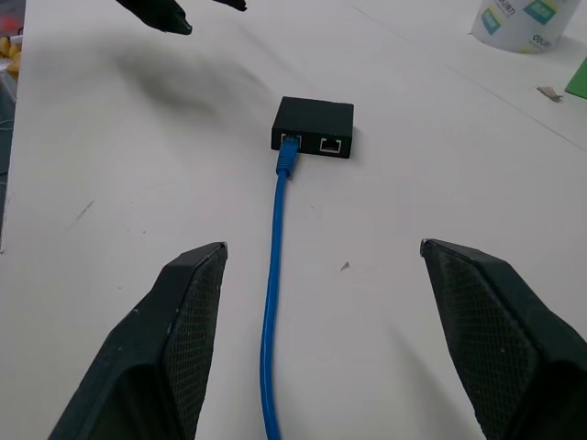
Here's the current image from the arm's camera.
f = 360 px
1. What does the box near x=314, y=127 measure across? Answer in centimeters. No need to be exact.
5
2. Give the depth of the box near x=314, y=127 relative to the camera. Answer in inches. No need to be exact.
10
